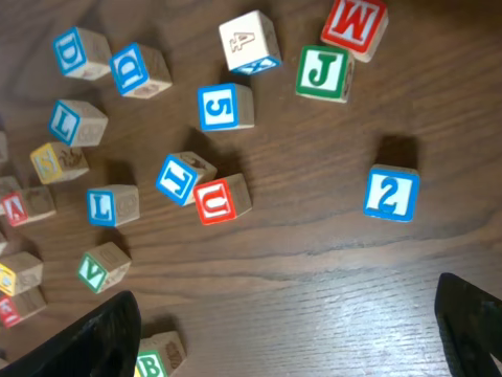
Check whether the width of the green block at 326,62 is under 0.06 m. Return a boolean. True
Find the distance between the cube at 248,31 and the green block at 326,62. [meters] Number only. 0.057
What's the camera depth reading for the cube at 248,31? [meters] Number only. 0.221
